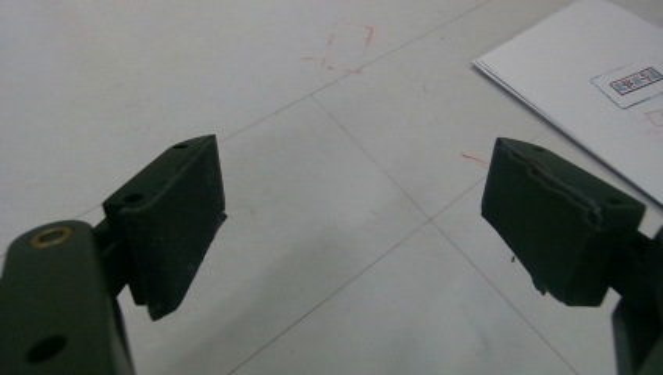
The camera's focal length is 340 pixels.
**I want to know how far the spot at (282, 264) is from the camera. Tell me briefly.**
About 140 mm.

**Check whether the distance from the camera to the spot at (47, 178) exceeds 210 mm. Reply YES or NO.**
NO

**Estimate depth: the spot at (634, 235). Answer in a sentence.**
It's about 67 mm away.

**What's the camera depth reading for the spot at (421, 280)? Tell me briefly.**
Roughly 138 mm.

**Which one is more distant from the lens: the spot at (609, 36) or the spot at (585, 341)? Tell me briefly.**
The spot at (609, 36).

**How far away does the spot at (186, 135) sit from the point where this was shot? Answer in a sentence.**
The spot at (186, 135) sits about 172 mm away.

